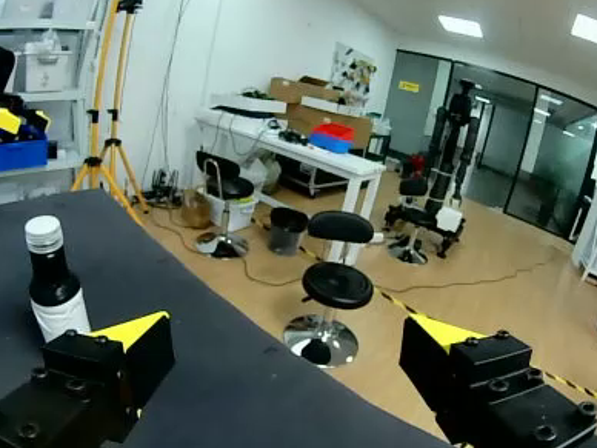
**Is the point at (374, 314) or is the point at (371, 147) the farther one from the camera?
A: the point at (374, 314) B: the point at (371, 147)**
B: the point at (371, 147)

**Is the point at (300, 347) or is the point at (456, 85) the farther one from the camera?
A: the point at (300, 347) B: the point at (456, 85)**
B: the point at (456, 85)

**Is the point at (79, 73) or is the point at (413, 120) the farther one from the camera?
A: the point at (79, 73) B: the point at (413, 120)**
B: the point at (413, 120)

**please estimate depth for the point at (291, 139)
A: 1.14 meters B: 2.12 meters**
B: 2.12 meters

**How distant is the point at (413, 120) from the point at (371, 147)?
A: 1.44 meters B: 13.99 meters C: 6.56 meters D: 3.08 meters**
A: 1.44 meters

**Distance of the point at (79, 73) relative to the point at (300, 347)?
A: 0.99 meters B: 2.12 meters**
B: 2.12 meters

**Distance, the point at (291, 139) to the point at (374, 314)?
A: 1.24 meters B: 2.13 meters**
A: 1.24 meters

